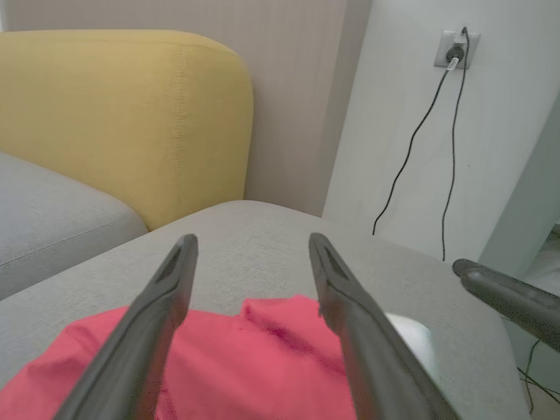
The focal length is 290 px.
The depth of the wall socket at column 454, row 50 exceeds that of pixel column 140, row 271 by 39.4 cm.
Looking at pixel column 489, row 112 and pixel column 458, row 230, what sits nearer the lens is pixel column 489, row 112.
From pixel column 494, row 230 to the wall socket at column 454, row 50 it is 47.2 cm.
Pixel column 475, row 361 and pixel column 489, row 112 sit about 66.5 cm from each other.
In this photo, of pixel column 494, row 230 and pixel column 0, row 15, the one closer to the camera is pixel column 494, row 230.
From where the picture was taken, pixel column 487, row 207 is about 81.1 cm away.
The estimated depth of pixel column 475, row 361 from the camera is 29.2 cm.
